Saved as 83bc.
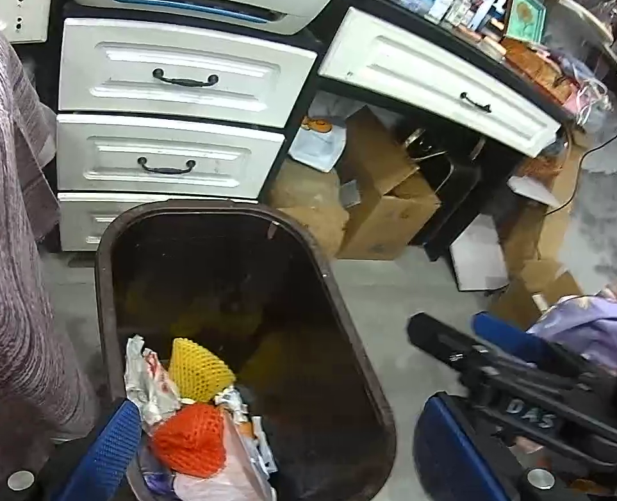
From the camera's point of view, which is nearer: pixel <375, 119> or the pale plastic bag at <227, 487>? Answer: the pale plastic bag at <227, 487>
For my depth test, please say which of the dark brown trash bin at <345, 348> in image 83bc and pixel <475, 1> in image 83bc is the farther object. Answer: pixel <475, 1> in image 83bc
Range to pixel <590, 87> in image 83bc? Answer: approx. 97.4 cm
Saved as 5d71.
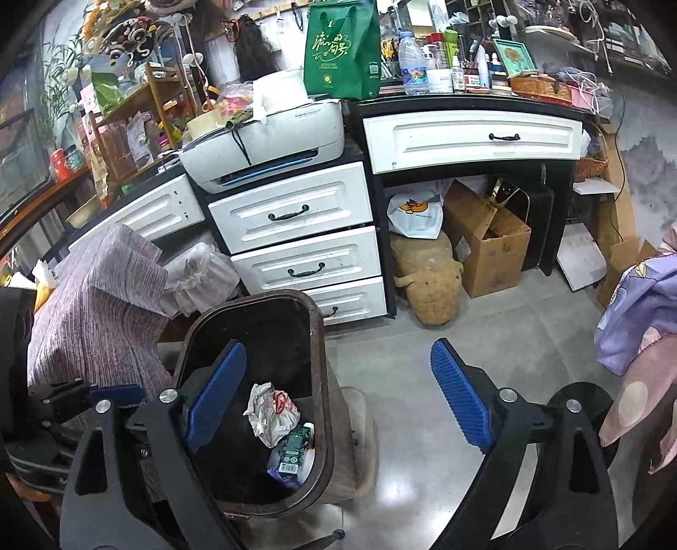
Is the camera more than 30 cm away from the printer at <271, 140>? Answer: yes
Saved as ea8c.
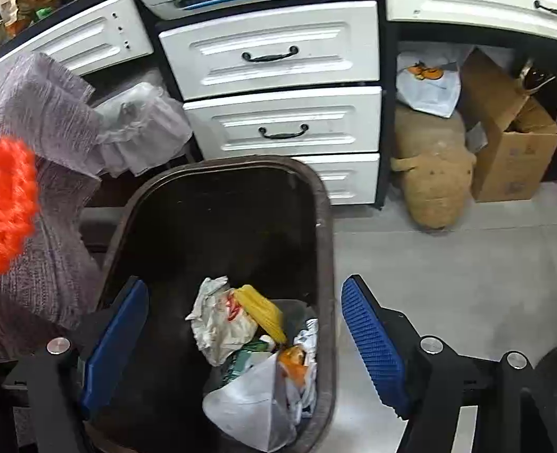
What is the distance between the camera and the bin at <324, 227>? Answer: approx. 26.9 cm
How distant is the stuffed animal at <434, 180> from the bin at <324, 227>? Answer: approx. 59.4 cm
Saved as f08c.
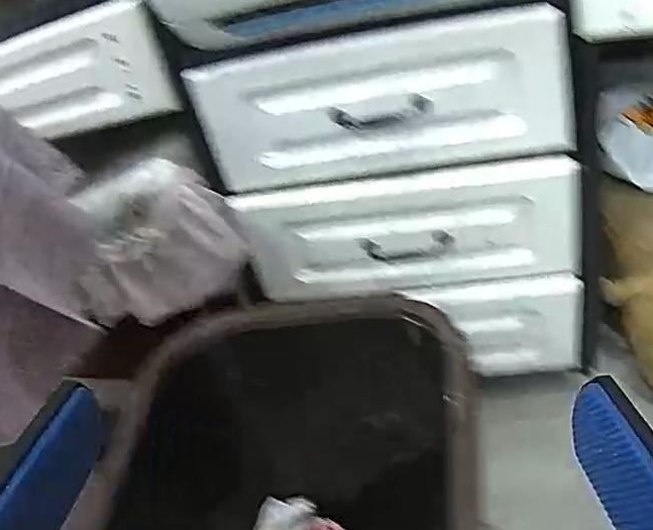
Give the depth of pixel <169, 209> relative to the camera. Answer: approx. 79.9 cm
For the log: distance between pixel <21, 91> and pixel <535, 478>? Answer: approx. 89.6 cm
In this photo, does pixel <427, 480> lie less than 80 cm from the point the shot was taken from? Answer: yes
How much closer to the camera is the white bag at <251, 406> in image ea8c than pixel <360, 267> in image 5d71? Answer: 45.7 cm
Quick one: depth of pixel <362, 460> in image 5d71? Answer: approx. 44.5 cm
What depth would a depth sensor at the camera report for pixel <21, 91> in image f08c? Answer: approx. 74.5 cm
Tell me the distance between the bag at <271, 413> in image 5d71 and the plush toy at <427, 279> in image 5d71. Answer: approx. 60.7 cm
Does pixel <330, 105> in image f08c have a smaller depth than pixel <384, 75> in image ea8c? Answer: no
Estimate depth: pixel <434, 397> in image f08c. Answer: approx. 42.0 cm
